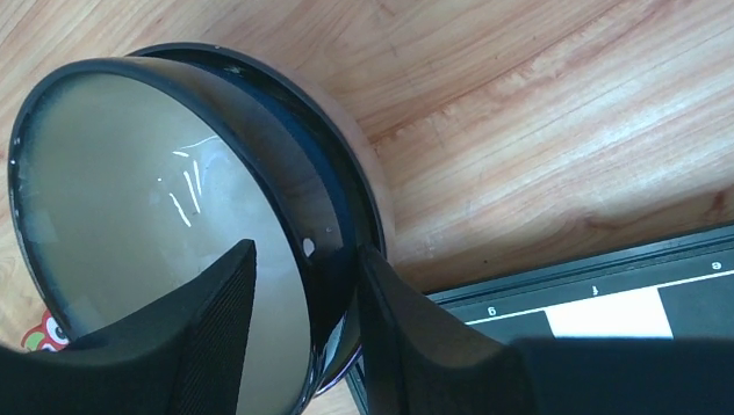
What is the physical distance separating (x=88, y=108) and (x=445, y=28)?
12.6 centimetres

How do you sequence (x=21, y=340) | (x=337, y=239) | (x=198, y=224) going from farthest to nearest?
1. (x=21, y=340)
2. (x=198, y=224)
3. (x=337, y=239)

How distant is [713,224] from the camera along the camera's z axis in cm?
16.6

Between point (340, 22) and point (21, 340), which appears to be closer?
point (340, 22)

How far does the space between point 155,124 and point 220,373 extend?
0.256 feet

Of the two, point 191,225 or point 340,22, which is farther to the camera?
point 340,22

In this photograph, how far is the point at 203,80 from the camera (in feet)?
0.41

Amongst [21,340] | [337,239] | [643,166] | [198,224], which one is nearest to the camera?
[337,239]

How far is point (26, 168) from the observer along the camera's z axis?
0.488 ft

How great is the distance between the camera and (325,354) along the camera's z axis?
139 millimetres

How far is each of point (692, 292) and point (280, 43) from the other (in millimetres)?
174

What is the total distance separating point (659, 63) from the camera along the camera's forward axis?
0.17 m

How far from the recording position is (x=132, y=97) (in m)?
0.14

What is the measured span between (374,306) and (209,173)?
2.92 inches

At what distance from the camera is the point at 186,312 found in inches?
3.45

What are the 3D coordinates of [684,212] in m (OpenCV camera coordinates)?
(0.110, 0.002, 0.183)

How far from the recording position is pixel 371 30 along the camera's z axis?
0.635 ft

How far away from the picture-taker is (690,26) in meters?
0.17

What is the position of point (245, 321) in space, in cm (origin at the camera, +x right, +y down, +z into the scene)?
(-3.1, 2.9, 12.5)

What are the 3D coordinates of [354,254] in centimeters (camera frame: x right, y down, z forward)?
(-0.4, 1.3, 13.7)

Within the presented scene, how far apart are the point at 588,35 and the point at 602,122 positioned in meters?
0.03

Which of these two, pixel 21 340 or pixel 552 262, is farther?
pixel 21 340

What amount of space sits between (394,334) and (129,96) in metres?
0.10
